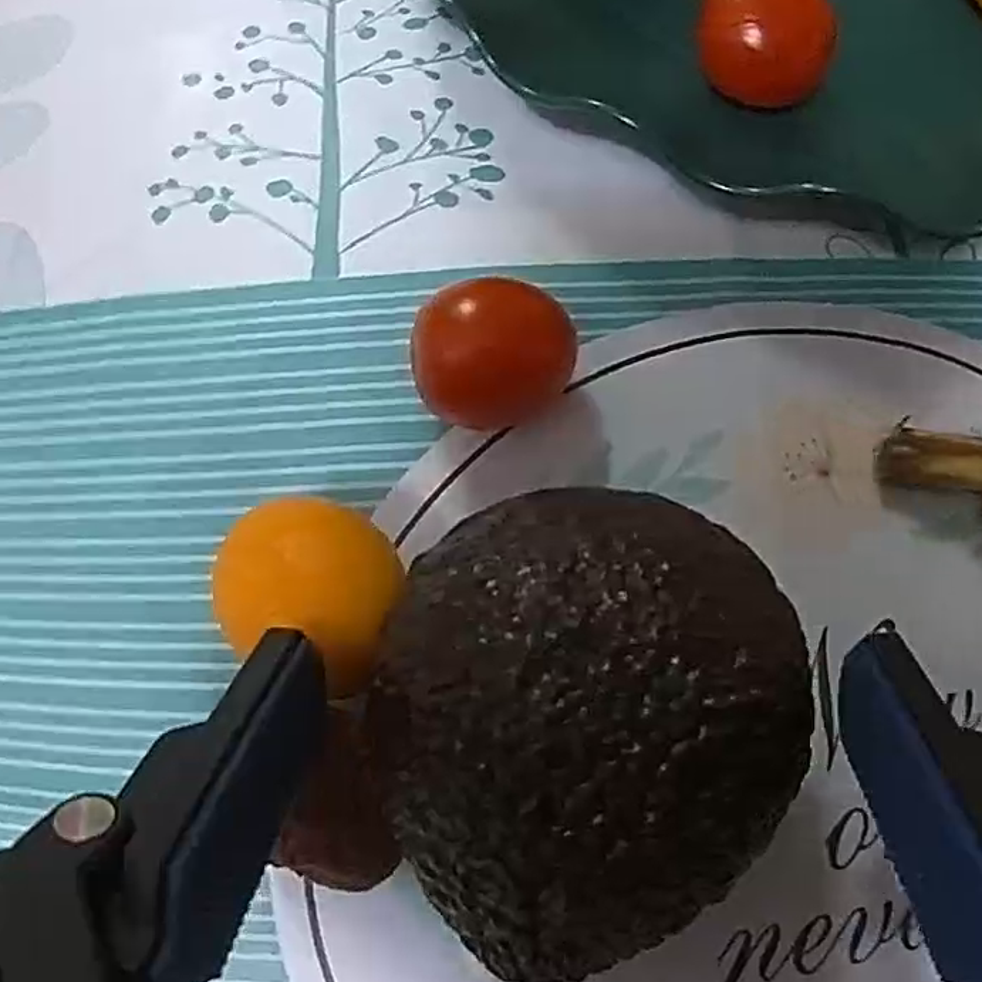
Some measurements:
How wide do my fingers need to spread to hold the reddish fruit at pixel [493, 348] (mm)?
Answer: About 29 millimetres.
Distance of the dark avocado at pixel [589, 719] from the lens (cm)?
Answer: About 9.3 centimetres.
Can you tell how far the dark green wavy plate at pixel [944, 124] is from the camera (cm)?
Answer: About 19.6 centimetres.
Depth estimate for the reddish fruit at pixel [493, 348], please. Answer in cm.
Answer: About 14.7 centimetres.
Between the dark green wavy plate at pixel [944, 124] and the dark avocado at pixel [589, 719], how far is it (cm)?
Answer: About 17.5 centimetres.
